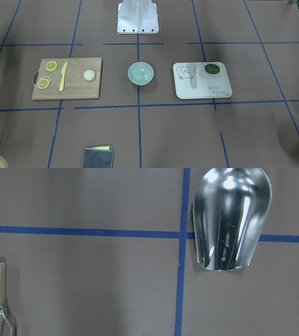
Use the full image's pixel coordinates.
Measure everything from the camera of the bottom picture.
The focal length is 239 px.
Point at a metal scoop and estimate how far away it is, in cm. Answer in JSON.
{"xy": [231, 217], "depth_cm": 32.0}
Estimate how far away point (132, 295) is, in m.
0.36
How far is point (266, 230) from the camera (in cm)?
34.5
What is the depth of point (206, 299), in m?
0.35
